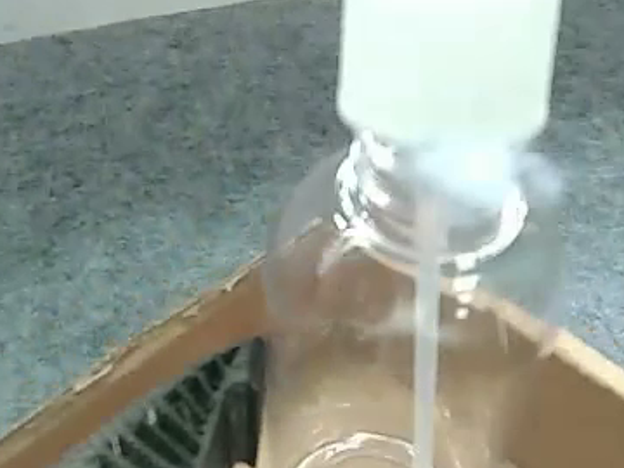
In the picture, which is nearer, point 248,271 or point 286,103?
point 248,271

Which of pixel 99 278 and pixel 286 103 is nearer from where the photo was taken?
pixel 99 278

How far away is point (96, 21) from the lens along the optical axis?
0.305 meters

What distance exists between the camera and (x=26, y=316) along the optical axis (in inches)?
8.33

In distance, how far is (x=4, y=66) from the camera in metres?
0.286

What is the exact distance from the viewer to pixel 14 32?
297mm

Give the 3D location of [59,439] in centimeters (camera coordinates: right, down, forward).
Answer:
(-4.7, 3.9, 15.0)

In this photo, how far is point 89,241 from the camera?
230 millimetres

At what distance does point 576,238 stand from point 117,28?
0.623 feet

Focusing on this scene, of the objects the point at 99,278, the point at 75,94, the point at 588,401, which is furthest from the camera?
the point at 75,94

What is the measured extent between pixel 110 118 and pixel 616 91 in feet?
0.597

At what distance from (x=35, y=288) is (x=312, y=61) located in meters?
0.135

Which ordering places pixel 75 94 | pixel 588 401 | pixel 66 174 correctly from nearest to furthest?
pixel 588 401 → pixel 66 174 → pixel 75 94

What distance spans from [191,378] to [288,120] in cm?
17.0

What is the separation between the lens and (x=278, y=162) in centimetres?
25.7

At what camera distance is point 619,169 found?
25.5 cm

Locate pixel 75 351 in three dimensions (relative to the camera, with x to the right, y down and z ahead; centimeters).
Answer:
(-6.1, 3.0, 20.4)

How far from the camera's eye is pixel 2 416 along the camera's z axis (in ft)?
0.628

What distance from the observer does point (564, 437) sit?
0.548ft

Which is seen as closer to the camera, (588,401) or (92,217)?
(588,401)

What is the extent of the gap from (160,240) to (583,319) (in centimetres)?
12.2

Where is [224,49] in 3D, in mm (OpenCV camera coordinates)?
(-33, -71, 297)

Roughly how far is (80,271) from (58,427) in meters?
0.081
